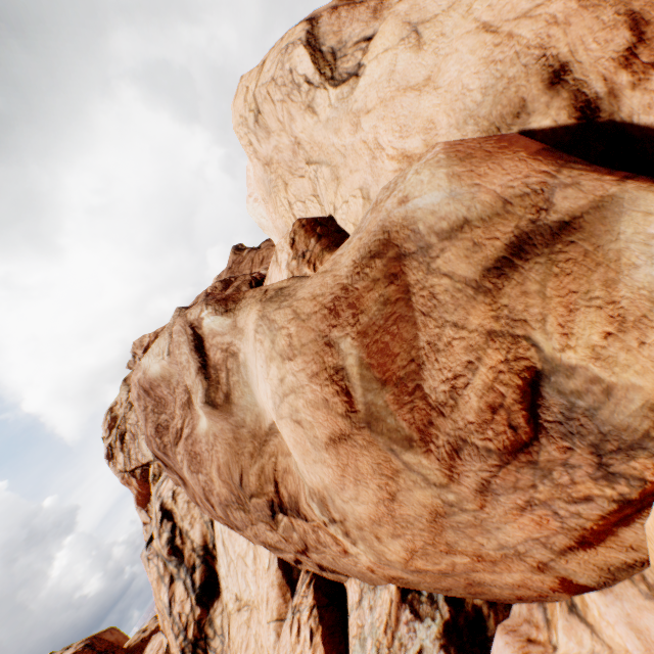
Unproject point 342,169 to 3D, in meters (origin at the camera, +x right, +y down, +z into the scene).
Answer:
(0.46, -4.61, 9.55)

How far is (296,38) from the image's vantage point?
10.8 metres

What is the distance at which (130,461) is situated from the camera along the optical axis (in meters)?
31.6

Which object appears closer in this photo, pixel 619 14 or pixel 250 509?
pixel 619 14

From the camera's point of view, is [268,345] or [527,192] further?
[268,345]

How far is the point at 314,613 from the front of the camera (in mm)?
8266

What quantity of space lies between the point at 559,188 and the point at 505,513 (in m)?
4.69

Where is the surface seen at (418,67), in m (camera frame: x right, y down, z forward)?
(2.21, -6.25, 7.89)

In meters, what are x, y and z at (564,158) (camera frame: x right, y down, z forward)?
(3.49, -2.47, 4.80)

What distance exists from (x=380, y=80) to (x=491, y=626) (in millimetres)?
12472

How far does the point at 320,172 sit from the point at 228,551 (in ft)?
46.8

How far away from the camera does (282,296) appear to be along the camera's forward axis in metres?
6.88

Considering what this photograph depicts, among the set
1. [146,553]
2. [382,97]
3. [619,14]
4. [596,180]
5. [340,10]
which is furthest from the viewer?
[146,553]

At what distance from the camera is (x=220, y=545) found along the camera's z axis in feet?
42.9

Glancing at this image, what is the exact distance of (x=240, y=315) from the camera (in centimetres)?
827

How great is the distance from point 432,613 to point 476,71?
35.4ft

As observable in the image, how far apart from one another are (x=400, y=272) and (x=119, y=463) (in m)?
37.1

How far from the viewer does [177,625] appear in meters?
12.7

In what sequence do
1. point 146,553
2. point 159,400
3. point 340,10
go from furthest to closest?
point 146,553 → point 159,400 → point 340,10

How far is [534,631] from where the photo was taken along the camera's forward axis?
5.59 meters

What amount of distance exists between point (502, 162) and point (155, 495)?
19337 mm

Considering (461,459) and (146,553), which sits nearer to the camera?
(461,459)

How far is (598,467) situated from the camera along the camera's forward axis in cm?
402
